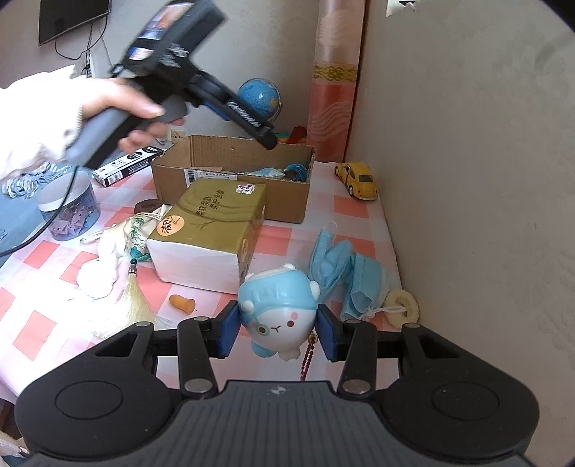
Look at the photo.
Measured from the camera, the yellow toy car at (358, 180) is 42.2 cm away.
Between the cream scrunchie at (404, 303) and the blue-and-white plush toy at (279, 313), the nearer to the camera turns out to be the blue-and-white plush toy.
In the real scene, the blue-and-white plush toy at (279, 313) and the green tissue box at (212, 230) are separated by 14.9 cm, point to point.
